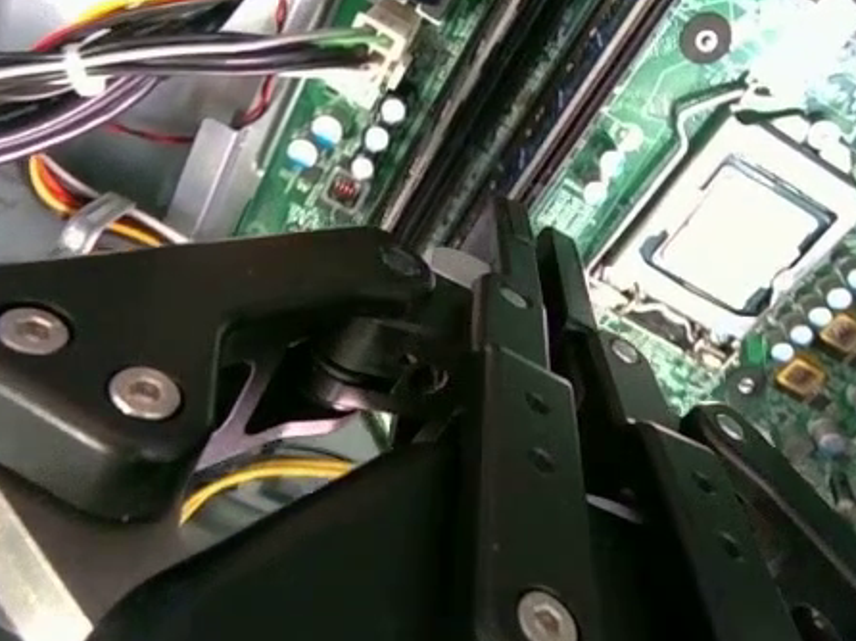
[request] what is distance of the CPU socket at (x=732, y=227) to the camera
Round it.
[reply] 0.20m.
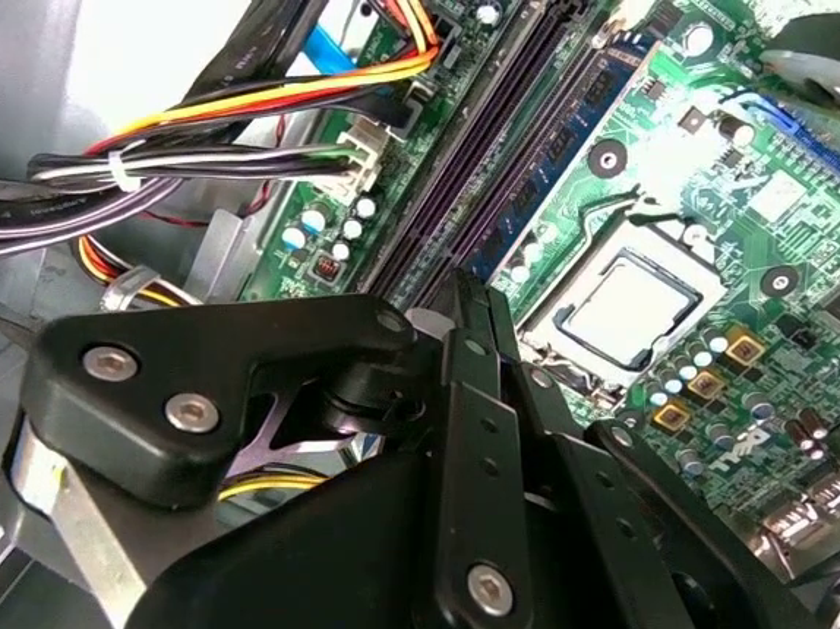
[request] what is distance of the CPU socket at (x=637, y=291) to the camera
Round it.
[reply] 0.20m.
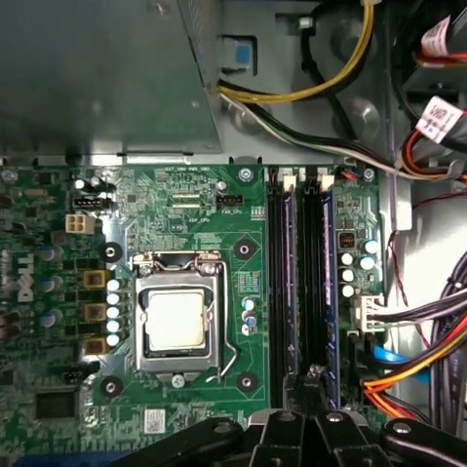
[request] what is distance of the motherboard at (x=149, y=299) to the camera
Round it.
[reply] 0.21m.
